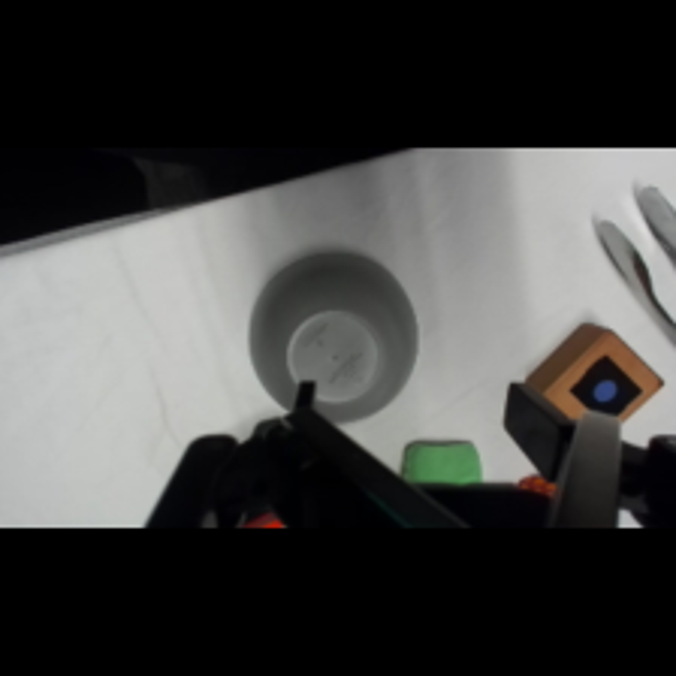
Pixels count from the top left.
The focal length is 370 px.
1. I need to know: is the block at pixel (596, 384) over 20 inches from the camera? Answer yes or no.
no
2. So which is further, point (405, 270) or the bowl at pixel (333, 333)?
point (405, 270)
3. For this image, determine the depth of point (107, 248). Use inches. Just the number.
13.8
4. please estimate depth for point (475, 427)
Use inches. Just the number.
16.1
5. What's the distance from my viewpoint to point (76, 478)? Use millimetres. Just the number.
407
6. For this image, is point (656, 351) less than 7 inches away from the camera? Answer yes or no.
no
